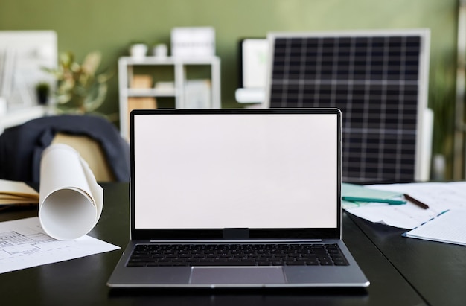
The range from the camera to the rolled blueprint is 1.4 meters.
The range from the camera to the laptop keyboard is 1.3 meters.
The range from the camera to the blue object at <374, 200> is 1.6 meters.
